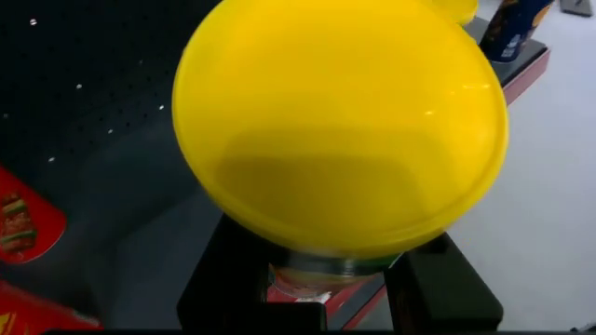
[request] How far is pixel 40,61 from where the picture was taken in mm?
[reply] 314
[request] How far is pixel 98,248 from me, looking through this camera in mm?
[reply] 314
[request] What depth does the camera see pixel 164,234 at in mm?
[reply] 323
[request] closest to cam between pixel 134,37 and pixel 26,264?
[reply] pixel 26,264
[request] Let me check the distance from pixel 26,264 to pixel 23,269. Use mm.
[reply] 5
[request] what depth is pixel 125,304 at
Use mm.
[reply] 280
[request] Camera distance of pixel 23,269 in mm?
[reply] 297
